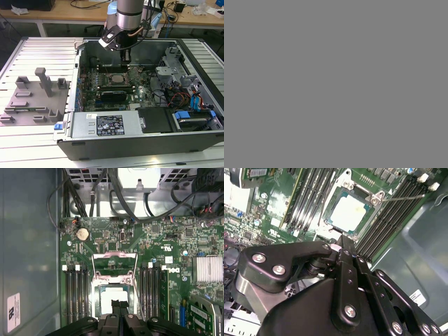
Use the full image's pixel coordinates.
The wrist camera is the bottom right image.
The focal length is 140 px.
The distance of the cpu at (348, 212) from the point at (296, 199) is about 79 mm.
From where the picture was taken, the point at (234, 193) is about 196 mm away.
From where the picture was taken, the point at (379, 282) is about 98 mm away.
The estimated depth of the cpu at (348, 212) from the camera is 207 mm.
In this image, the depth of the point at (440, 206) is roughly 183 mm.
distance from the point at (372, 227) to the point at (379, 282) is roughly 144 mm
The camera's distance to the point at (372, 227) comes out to 225 mm.
